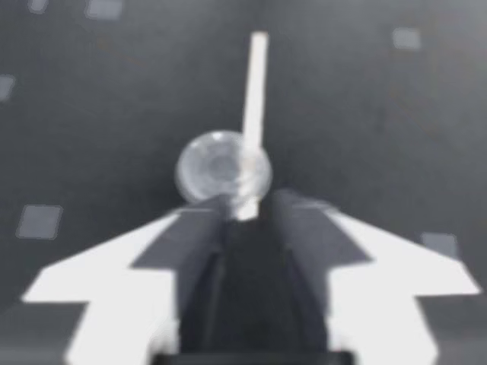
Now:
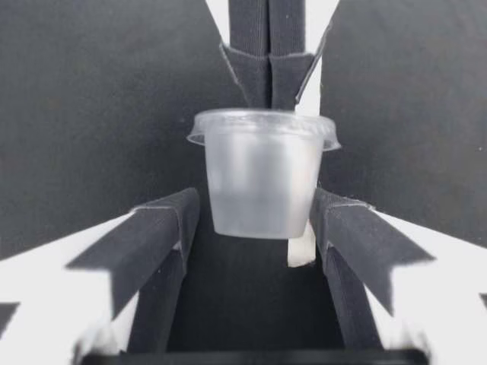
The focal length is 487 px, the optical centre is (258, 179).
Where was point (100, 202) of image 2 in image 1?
[127, 186]
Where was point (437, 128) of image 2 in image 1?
[326, 147]
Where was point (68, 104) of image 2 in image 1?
[108, 133]
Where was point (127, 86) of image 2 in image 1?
[143, 123]
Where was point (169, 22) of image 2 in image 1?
[168, 88]
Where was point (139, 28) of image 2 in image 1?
[151, 91]
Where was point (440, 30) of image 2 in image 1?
[329, 94]
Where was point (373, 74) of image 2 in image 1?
[289, 118]
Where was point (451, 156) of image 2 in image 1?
[334, 162]
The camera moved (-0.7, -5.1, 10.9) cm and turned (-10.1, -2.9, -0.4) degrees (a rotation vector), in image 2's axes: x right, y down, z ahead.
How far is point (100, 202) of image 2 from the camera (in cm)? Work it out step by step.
In image 1: (127, 186)
Lens distortion: small
Without the rotation = (127, 186) rotated by (10.1, 2.9, 0.4) degrees = (152, 99)
Parallax in y = 99 − 202 = -103 px
Pixels from centre = 99 − 179 = -80 px
Depth = (focal length × move down − pixels from centre × move ahead) / parallax = (487 × (-5.1) − (-80) × 10.9) / (-103) = (-2483.7 − (-872)) / (-103) = -1611.7 / (-103) = 15.6 cm
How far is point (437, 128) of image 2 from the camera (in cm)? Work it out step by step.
In image 1: (326, 147)
Lens distortion: small
Without the rotation = (326, 147) rotated by (10.1, 2.9, 0.4) degrees = (354, 59)
Parallax in x = 354 − 437 = -83 px
Pixels from centre = 354 − 258 = 96 px
Depth = (focal length × move right − pixels from centre × move ahead) / parallax = (487 × (-0.7) − 96 × 10.9) / (-83) = (-340.9 − 1046.4) / (-83) = -1387.3 / (-83) = 16.7 cm
